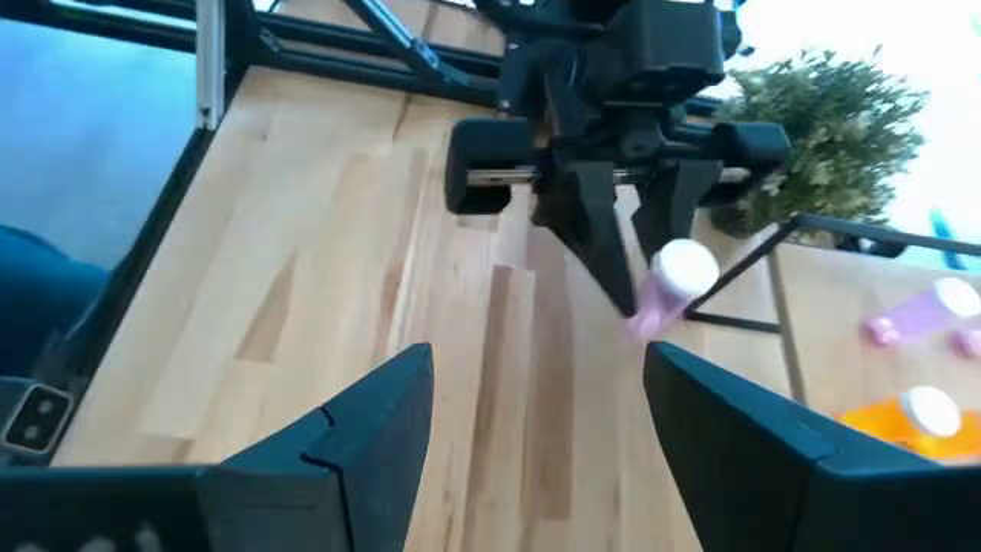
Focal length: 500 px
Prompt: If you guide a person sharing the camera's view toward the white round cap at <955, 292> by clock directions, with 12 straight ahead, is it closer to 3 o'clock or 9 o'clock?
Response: 3 o'clock.

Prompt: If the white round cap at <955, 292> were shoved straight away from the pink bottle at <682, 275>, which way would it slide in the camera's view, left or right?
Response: Right.

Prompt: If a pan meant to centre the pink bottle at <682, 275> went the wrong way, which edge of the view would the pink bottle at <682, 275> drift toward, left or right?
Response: Right.

